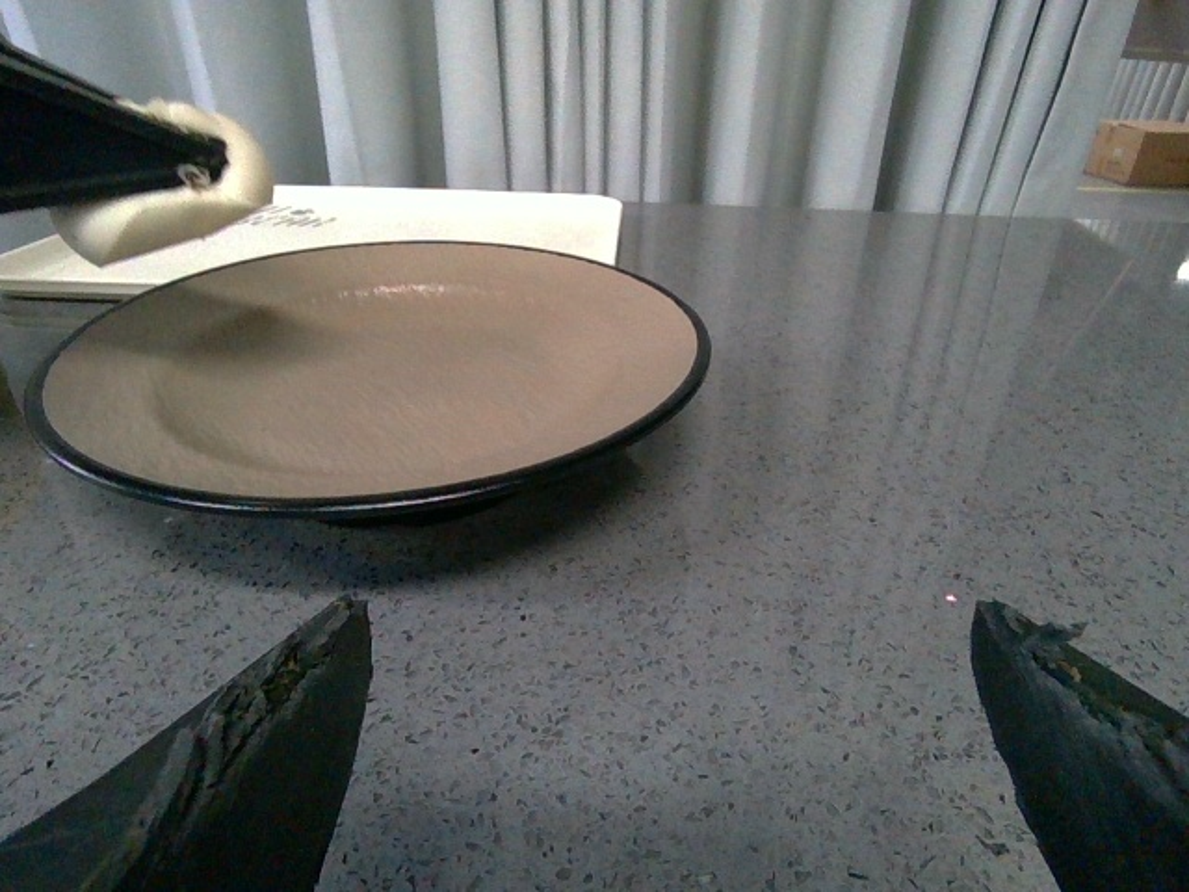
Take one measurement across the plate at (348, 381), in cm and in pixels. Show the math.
Physical size ≈ 20.3 cm
Opposite edges: (26, 410), (707, 351)
Size in the image = sqrt((707 - 26)^2 + (410 - 351)^2) = 684 px
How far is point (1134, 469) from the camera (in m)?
0.287
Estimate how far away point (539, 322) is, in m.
0.321
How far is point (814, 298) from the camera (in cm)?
46.0
